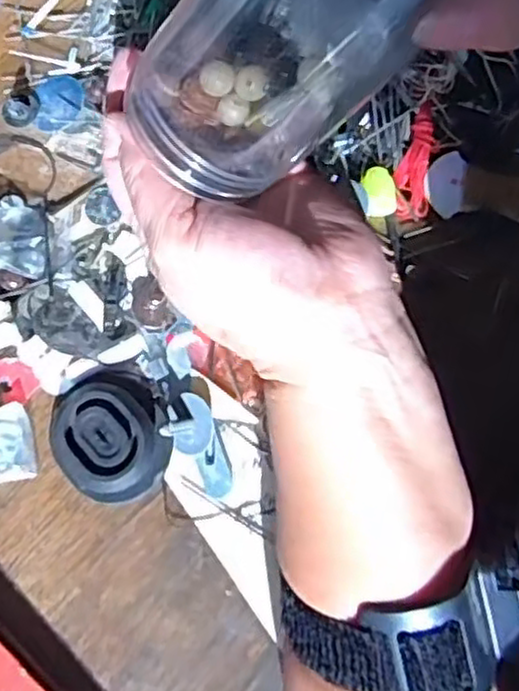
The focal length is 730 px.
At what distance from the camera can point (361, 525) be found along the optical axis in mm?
235

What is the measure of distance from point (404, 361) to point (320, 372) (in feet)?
0.099

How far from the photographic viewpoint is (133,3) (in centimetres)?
34.6

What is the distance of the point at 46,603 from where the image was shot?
307mm

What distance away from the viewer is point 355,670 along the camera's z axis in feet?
0.786

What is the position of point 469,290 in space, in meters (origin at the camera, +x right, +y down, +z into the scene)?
(0.094, -0.027, 0.325)

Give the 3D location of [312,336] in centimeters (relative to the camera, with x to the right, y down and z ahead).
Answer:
(1.7, -0.5, 23.1)

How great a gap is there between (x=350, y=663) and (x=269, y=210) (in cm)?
14.1

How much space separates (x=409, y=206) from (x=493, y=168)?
0.045 metres

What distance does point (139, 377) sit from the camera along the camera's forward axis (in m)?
0.316

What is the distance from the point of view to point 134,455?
300mm

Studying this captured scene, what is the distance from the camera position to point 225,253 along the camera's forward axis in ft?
0.738

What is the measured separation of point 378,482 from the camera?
0.768 ft

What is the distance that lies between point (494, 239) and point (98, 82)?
202mm

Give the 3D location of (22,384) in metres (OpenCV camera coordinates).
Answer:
(-0.101, 0.014, 0.320)

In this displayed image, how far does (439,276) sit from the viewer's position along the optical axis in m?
0.326

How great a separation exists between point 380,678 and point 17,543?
153mm
